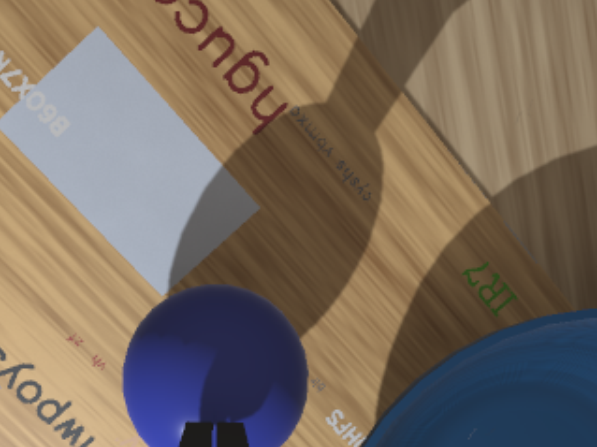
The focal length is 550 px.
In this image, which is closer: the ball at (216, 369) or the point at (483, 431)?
The ball at (216, 369)
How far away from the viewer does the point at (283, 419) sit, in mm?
149 mm
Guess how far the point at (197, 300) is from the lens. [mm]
154 mm
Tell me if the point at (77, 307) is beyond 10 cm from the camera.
Yes
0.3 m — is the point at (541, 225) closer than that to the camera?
Yes
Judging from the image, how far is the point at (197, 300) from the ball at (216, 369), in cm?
2.3 cm
